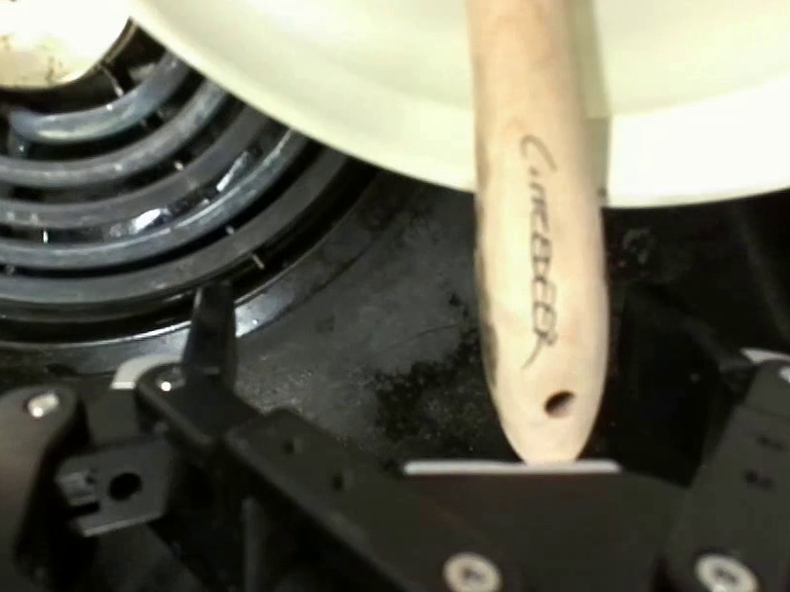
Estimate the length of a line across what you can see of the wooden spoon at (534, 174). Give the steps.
Real span ≈ 2.2 cm
Endpoints: (476, 178), (600, 170)
Span in the image = √((600 - 476)² + (178 - 170)²) = 124 px
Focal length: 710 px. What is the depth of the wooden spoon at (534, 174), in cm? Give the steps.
Distance from the camera = focal length · real span / span in the image = 710 · 2.2 / 124 = 12.6 cm
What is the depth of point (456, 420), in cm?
24.7
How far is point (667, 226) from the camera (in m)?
0.222
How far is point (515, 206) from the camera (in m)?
0.124
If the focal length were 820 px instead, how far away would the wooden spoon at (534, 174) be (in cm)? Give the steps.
Distance from the camera = focal length · real span / span in the image = 820 · 2.2 / 124 = 14.5 cm
